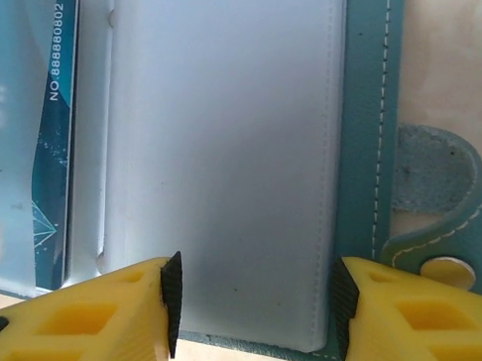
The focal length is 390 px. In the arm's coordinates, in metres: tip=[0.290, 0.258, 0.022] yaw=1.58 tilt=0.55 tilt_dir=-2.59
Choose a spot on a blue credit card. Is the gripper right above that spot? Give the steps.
Blue credit card: at (6, 41)
Where the gripper would land: (260, 272)
Offset right in the image ≈ -0.073 m
Offset up in the image ≈ 0.062 m
Image right, in the arm's axes = (cos(yaw), sin(yaw)) = (cos(1.58), sin(1.58)) = (-0.009, 1.000)
Image up, in the arm's axes = (-sin(yaw), cos(yaw)) = (-1.000, -0.009)
Move = offset right × image right + offset up × image up = -0.073 × (-0.009, 1.000) + 0.062 × (-1.000, -0.009) = (-0.061, -0.074) m
Target = tip + move = (0.290, 0.258) + (-0.061, -0.074) = (0.229, 0.184) m
Length of the move = √((-0.061)² + (-0.074)²) = 0.096 m
Lined up (within 0.02 m)? 0.096 ≥ 0.02, so no
